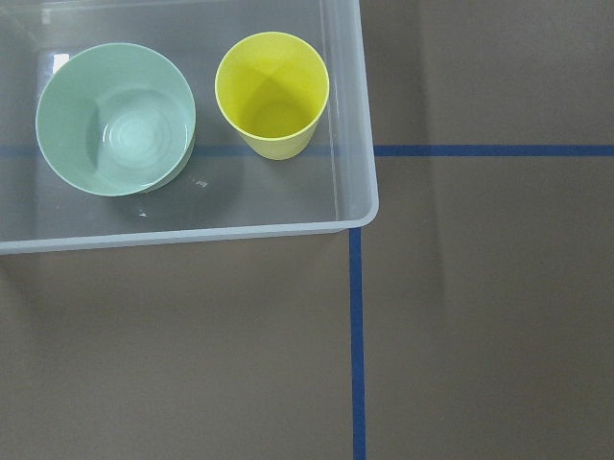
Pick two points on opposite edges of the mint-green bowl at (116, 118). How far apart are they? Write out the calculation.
Physical size ≈ 11.7 cm
Opposite edges: (115, 43), (115, 195)
Apparent size = 195 - 43 = 152 px
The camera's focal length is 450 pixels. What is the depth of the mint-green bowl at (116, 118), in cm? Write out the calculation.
Depth = focal length × physical size / apparent size = 450 × 11.7 / 152 = 34.6 cm
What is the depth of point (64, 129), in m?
0.358
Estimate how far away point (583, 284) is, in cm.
37.1
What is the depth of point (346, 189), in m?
0.360
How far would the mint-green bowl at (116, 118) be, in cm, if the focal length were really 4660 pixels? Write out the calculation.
Depth = focal length × physical size / apparent size = 4660 × 11.7 / 152 = 358.7 cm
